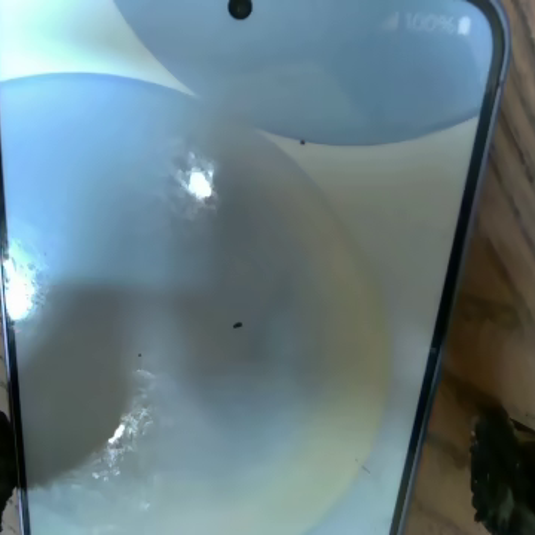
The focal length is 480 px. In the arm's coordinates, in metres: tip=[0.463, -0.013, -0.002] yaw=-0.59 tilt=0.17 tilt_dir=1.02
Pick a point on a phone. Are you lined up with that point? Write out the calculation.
Phone: pixel (238, 254)
Where the gripper would land: (248, 433)
Gap right in the picture ~ -0.003 m
Gap up in the picture ~ 0.037 m
Picture right, in the arm's axes = (cos(yaw), sin(yaw)) = (cos(-0.59), sin(-0.59)) = (0.831, -0.556)
Picture up, in the arm's axes = (-sin(yaw), cos(yaw)) = (0.556, 0.831)
Move = gap right * picture right + gap up * picture up = -0.003 * (0.831, -0.556) + 0.037 * (0.556, 0.831) = (0.018, 0.032) m
Goal = tip + move = (0.463, -0.013) + (0.018, 0.032) = (0.481, 0.019) m
Length of the move = sqrt(0.018**2 + 0.032**2) = 0.037 m
Lined up (within 0.02 m)? 0.037 >= 0.02, so no
